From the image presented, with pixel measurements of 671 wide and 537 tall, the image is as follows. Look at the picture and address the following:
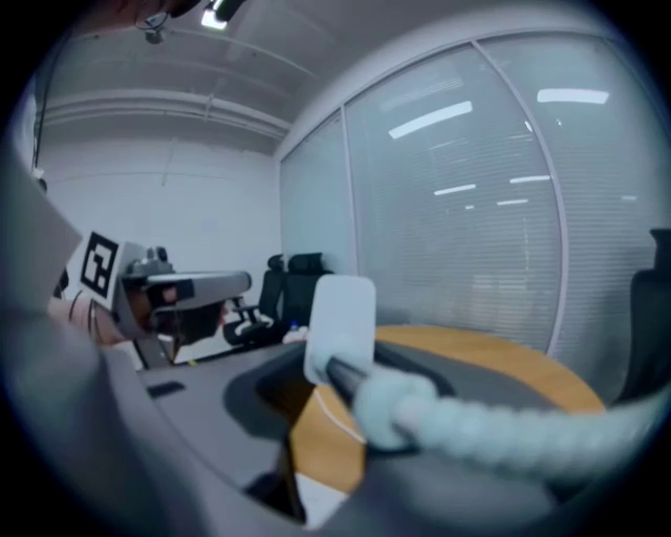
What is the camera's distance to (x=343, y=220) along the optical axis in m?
1.090

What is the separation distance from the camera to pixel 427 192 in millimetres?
676

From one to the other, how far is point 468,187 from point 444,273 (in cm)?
40.8

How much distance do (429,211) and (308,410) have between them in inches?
34.71

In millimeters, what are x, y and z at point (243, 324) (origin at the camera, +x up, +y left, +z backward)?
(-551, 888, -1293)

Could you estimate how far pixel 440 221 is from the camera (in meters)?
0.650

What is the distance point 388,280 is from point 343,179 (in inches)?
30.04

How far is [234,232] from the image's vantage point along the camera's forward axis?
1562mm

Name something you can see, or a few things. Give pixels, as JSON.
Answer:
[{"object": "charger", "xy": [342, 323]}]

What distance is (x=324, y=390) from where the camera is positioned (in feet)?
1.183

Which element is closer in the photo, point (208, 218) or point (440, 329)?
point (440, 329)

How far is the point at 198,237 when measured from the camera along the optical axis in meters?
1.315

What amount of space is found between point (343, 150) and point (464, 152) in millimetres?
813

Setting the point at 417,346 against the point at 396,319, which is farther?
the point at 396,319

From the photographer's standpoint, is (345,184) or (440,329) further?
(345,184)

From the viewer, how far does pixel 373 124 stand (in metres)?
0.813

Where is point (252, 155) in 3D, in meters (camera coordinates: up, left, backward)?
(1.399, 1.109, -1.629)

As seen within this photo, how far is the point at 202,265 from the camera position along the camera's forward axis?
4.439 ft
